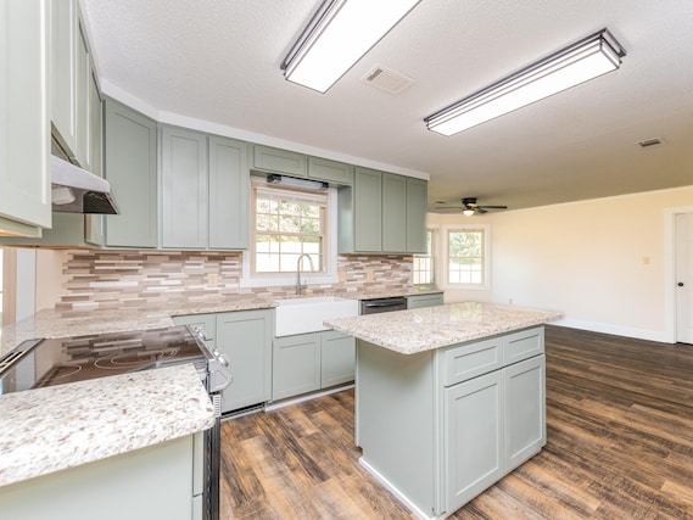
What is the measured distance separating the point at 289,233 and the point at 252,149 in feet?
2.97

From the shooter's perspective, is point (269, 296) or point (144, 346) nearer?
point (144, 346)

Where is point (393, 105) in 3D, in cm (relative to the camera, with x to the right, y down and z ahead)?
(35, -112, 230)

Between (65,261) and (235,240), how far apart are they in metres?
1.14

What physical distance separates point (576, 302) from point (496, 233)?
6.80 ft

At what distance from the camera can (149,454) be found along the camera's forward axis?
0.76 m

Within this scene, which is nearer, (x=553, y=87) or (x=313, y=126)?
(x=553, y=87)

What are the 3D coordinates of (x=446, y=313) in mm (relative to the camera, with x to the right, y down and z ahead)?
(673, 356, 2103)

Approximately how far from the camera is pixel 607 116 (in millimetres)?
2328

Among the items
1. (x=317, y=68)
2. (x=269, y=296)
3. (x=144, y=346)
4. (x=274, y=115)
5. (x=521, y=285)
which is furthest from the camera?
(x=521, y=285)

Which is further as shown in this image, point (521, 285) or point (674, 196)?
point (521, 285)

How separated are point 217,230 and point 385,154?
185cm

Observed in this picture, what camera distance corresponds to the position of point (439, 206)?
6229 mm

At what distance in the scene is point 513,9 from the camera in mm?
1385

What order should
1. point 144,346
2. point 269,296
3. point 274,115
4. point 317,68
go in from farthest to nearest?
point 269,296, point 274,115, point 317,68, point 144,346

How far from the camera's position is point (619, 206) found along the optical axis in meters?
4.94

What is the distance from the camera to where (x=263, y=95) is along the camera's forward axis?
87.6 inches

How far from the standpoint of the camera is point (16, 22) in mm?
710

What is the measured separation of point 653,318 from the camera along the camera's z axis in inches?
181

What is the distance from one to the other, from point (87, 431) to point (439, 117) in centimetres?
255

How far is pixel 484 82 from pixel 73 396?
2418mm

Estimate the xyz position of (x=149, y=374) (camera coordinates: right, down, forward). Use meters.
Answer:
(-0.62, 0.36, 1.05)

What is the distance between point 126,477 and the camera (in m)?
0.73
